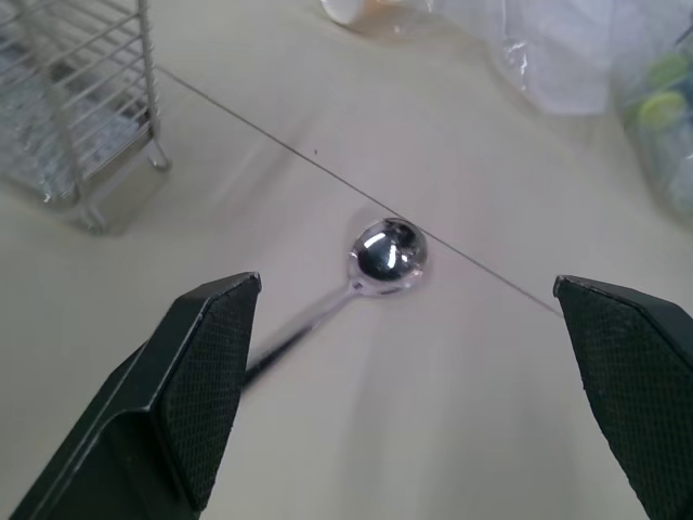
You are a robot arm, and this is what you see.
What's the straight distance from the spot at (378, 263) over to the metal spoon at (368, 272), in centimetres?
approximately 0.8 centimeters
For this image, is the camera closer to the metal spoon at (368, 272) or not, when compared with the spot at (212, 449)? (yes/no)
no
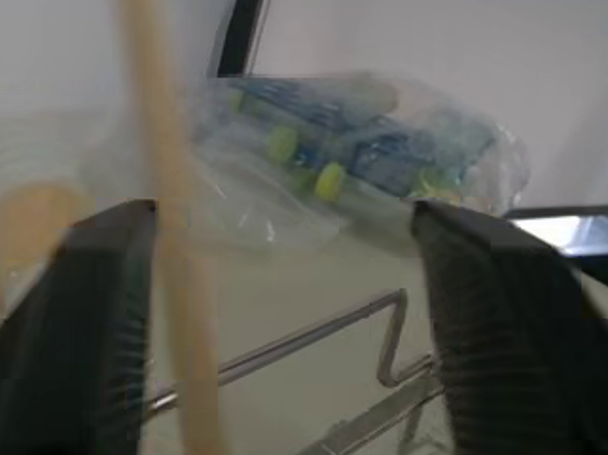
What's the straight distance from the spot at (519, 279) over to the spot at (383, 91), in centimetres?
approximately 72.3 centimeters
For this image, is the camera closer to the spot at (82, 253) or not, when compared with the spot at (25, 236)? (yes/no)
yes
